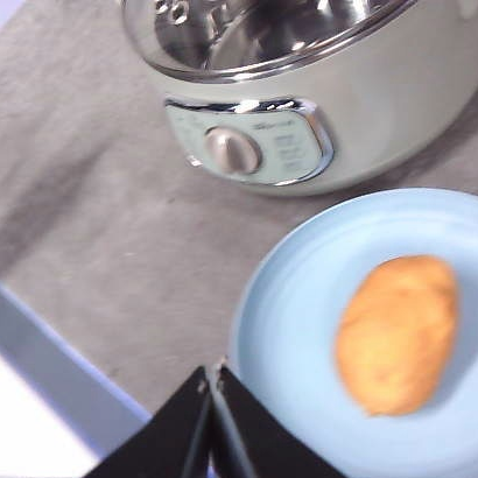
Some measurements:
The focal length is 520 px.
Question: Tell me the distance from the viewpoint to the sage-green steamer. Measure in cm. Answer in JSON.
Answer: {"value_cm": 31}

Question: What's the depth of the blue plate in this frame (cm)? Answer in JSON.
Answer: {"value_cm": 36}

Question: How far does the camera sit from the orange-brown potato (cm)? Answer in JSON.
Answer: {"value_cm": 28}

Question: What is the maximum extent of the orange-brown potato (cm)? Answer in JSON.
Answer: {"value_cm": 9}

